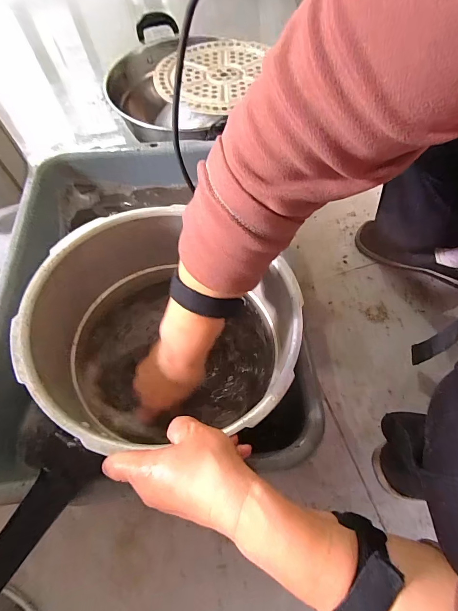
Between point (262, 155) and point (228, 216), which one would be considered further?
point (228, 216)

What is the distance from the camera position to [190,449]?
0.23 m

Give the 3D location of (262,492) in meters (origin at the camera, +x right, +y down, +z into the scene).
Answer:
(0.024, 0.131, 0.204)

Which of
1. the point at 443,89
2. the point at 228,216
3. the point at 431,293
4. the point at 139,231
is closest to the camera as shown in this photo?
the point at 443,89

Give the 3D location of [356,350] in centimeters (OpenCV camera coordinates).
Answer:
(21.2, 7.8, 50.0)

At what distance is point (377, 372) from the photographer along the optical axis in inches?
18.78

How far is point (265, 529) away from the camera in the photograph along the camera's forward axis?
191 millimetres

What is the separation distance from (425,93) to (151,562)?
1.680 feet

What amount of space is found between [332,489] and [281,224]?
35.4 cm

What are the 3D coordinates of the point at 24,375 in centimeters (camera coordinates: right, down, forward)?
(-17.9, 6.6, 29.9)

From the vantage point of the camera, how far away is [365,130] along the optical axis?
16.9cm

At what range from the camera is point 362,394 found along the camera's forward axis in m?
0.46

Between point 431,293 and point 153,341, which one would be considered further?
point 431,293

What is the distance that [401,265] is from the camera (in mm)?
569

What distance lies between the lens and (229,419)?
0.41 metres

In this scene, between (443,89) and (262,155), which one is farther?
(262,155)

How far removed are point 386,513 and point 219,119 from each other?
65.1cm

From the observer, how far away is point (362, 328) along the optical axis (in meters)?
0.52

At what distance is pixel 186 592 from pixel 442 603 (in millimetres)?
321

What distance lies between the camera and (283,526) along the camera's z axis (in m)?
0.19

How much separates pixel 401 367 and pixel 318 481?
22.1 centimetres

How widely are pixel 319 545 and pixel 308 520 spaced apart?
16mm

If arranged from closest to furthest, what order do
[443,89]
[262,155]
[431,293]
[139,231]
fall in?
[443,89], [262,155], [139,231], [431,293]
